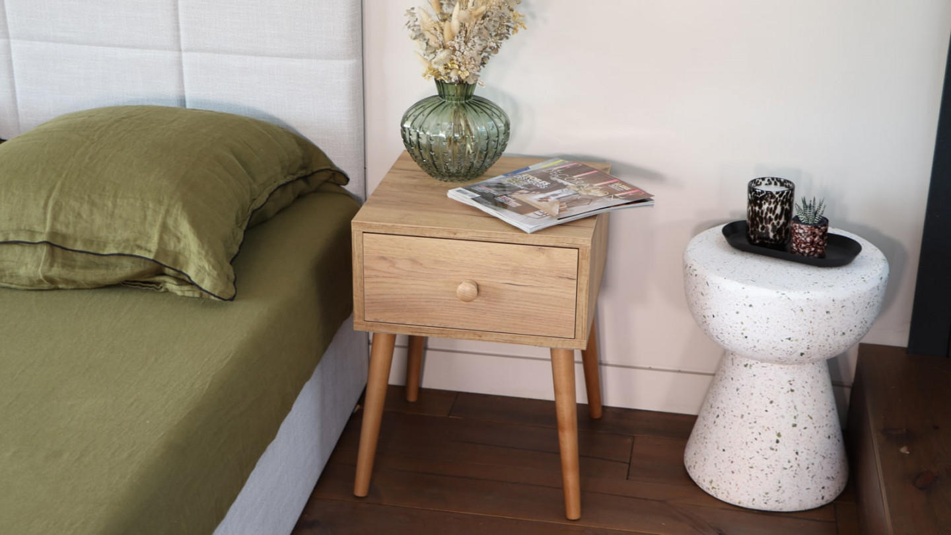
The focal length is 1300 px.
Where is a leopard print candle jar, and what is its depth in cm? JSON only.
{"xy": [769, 211], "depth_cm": 227.4}
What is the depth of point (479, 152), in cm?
231.6
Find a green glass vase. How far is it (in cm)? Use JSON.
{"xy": [455, 133], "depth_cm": 229.6}
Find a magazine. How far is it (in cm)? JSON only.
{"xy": [551, 194], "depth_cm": 225.7}
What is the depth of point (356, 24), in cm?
245.2
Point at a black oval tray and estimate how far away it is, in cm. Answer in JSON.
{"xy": [832, 248], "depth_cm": 232.5}
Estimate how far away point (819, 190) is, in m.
2.47
